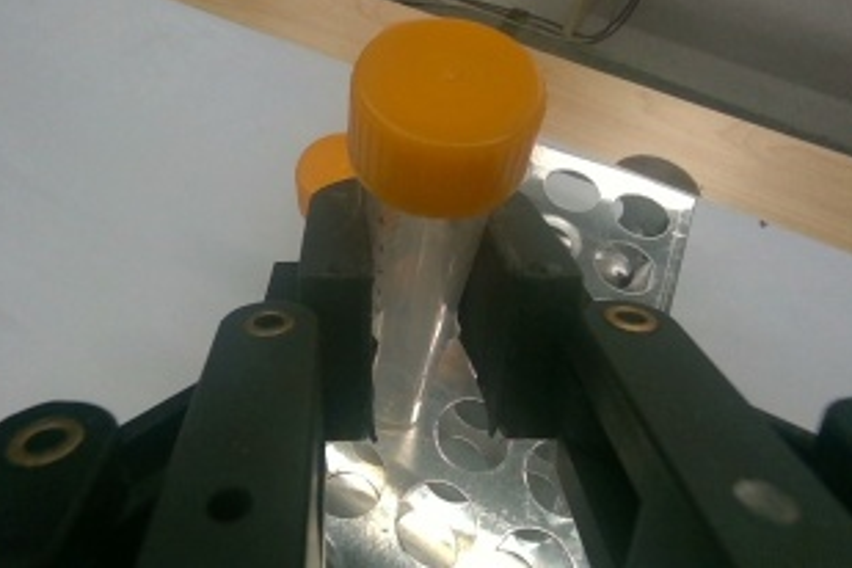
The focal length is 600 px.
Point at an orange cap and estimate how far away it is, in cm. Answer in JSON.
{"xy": [448, 108], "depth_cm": 5.4}
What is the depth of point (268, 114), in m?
0.326
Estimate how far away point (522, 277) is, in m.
0.072
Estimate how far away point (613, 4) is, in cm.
159.6
